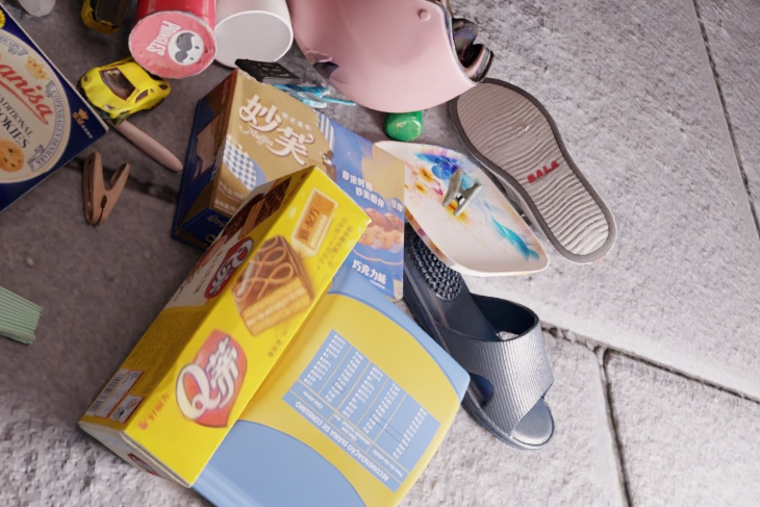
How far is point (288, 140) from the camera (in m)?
0.826
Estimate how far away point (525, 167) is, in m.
1.067
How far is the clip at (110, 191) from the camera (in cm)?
76.2
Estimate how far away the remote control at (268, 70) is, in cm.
86.5
